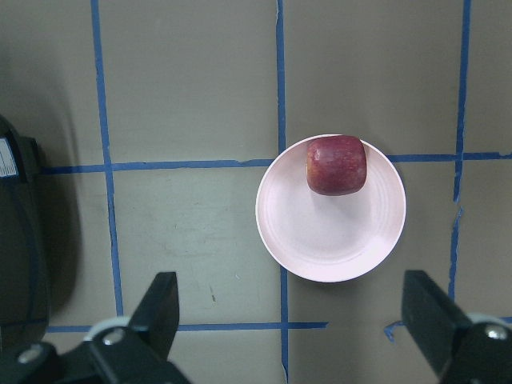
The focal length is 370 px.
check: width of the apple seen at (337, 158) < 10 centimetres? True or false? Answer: true
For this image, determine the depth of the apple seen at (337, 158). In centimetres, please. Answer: 43.5 centimetres
